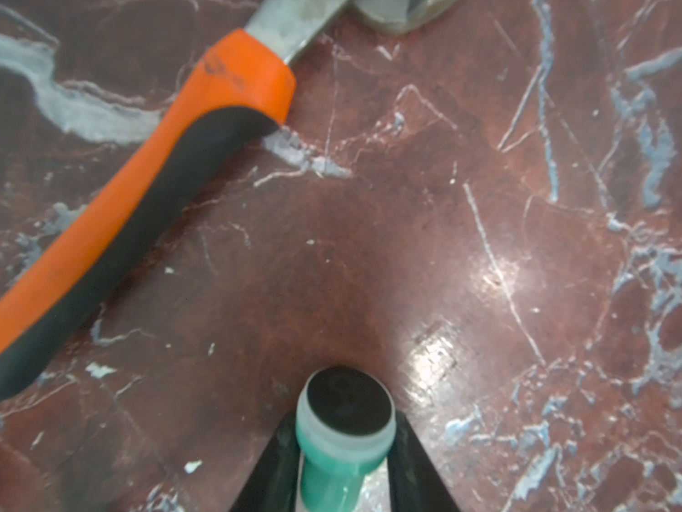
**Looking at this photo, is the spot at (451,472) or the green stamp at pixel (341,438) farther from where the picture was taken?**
That's the spot at (451,472).

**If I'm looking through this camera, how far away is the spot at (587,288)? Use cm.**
Roughly 9.7 centimeters.

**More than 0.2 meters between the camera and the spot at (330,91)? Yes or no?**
no

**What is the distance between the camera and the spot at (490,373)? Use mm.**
Estimated at 99 millimeters.

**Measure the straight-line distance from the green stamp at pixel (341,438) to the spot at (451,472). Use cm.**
Roughly 5.4 centimeters.

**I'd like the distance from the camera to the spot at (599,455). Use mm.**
I'd say 104 millimeters.

